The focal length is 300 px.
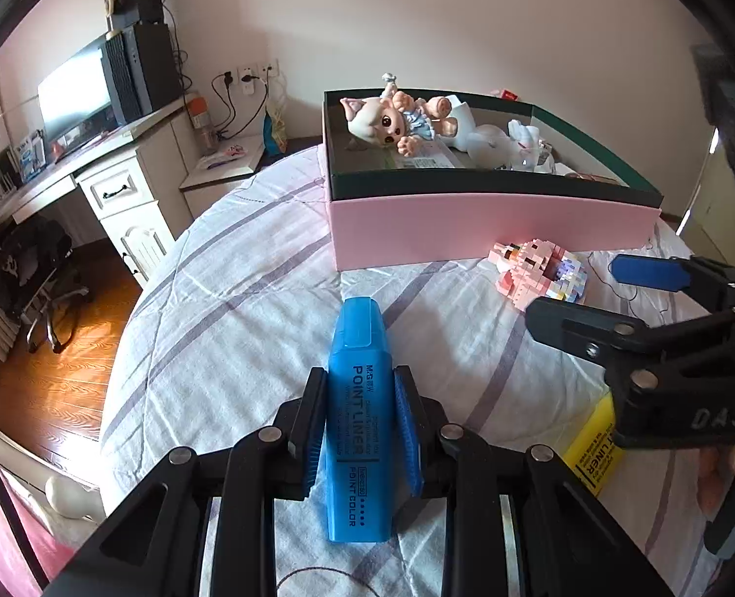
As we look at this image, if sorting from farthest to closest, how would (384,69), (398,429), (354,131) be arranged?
1. (384,69)
2. (354,131)
3. (398,429)

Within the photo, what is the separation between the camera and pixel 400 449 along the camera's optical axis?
0.324ft

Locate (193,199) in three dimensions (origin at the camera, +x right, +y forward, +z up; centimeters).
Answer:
(-61.3, 90.0, 35.1)

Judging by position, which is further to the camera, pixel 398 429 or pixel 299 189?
pixel 299 189

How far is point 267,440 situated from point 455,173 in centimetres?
13.5

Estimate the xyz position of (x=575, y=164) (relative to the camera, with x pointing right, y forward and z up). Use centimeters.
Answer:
(23.3, 25.2, 14.8)

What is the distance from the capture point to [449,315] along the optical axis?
144 millimetres

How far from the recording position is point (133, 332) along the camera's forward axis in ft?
0.447

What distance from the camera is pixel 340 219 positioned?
14.2cm

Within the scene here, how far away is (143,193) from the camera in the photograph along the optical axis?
0.690 meters

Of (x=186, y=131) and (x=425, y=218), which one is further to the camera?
(x=186, y=131)

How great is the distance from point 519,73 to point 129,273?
2.121 m

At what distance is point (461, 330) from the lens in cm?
13.8

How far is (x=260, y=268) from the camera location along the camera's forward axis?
16.5cm

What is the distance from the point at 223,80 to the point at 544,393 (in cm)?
135.5

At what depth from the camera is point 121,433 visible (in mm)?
96

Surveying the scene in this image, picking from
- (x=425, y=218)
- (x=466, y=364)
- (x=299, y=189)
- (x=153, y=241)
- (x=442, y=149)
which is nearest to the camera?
(x=466, y=364)

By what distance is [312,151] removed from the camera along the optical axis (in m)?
0.282

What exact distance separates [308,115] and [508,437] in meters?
1.303

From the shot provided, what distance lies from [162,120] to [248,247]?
3.216ft

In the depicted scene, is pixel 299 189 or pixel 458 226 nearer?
pixel 458 226

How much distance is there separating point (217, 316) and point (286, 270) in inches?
1.82

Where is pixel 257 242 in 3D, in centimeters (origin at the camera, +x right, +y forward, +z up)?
(-7.0, 18.1, 3.6)
